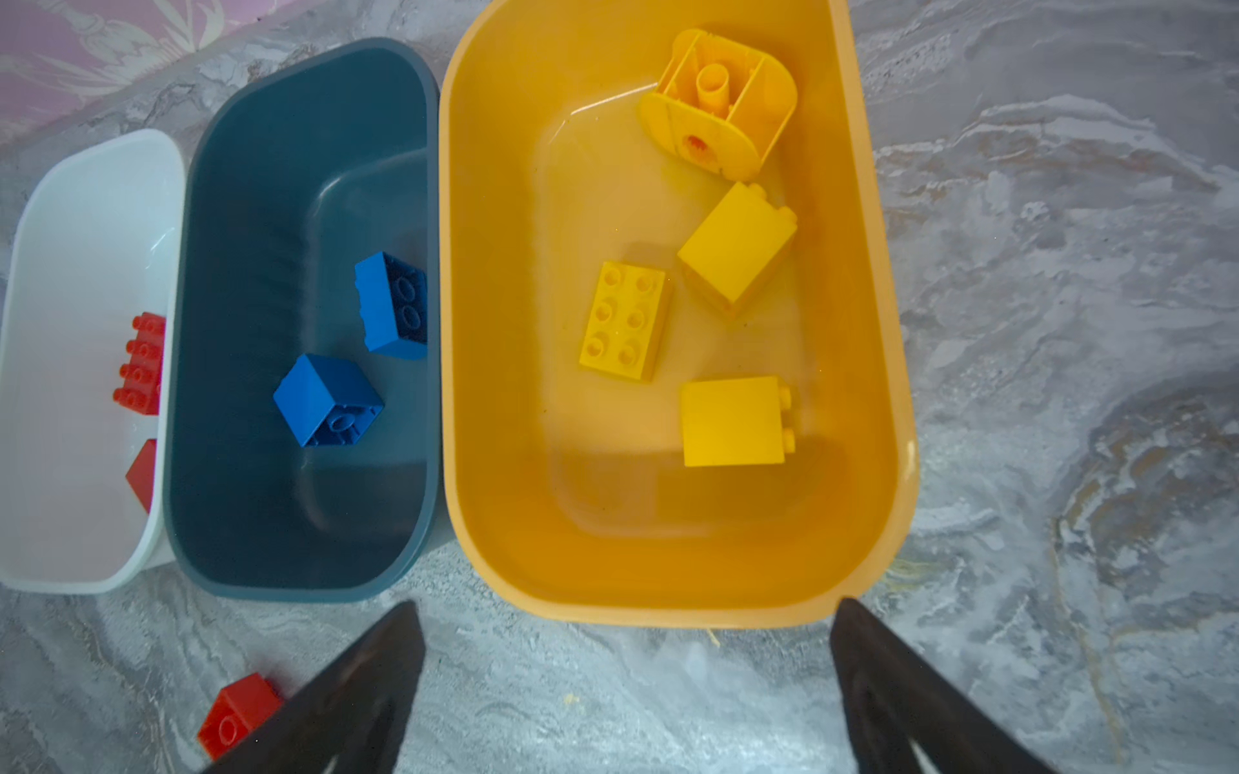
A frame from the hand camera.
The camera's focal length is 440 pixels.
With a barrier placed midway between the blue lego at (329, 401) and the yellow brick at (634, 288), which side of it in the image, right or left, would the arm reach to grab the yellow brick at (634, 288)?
right
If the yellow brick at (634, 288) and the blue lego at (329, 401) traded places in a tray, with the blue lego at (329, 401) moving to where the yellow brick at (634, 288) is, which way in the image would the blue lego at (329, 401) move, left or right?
right
